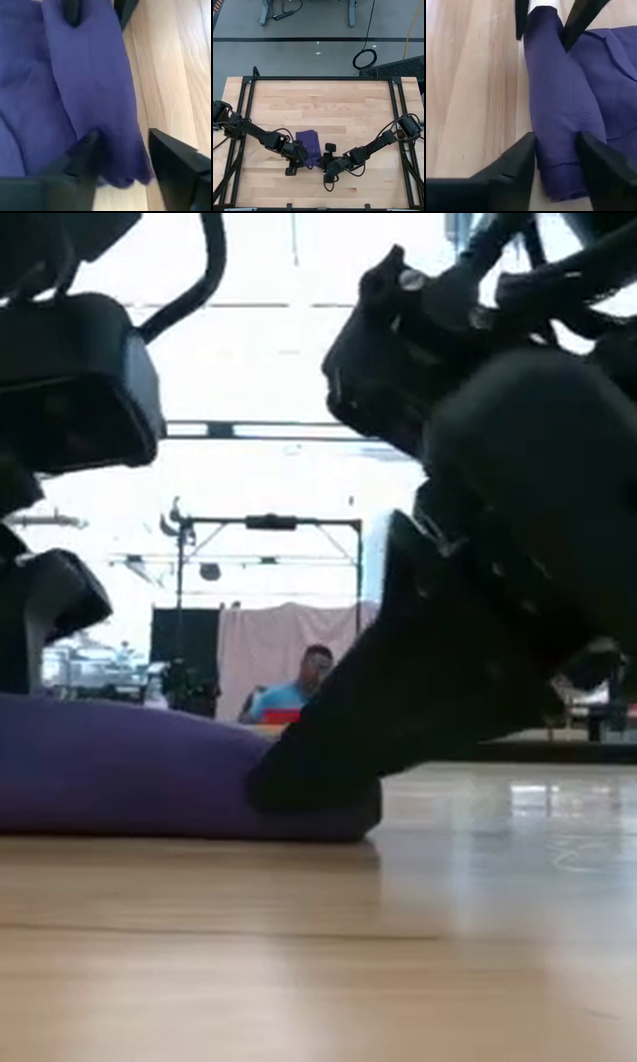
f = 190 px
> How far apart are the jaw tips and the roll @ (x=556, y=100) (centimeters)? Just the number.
2.2
